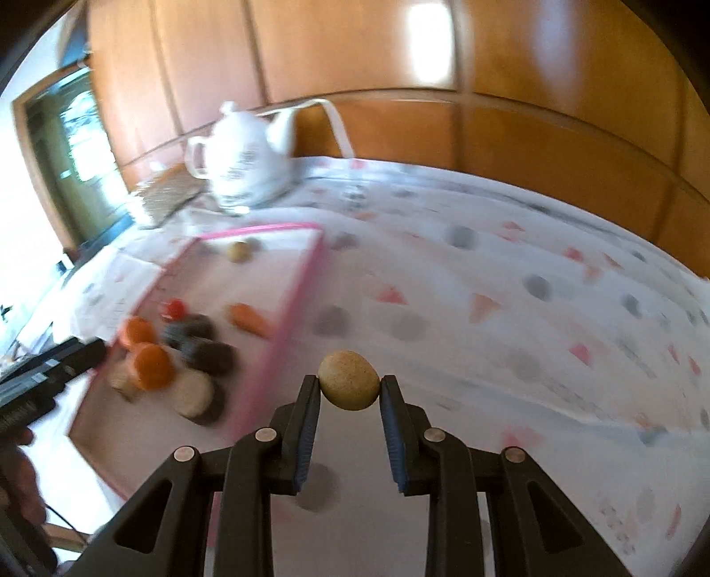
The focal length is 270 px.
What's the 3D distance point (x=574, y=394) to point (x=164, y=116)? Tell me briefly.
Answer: 108.2 cm
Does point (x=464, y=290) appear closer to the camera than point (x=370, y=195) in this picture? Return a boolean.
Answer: true
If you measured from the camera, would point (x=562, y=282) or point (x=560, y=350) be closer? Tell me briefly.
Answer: Point (x=560, y=350) is nearer.
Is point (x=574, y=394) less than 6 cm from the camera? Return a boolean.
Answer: false
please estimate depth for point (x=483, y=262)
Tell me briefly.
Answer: Estimated at 25.7 cm.
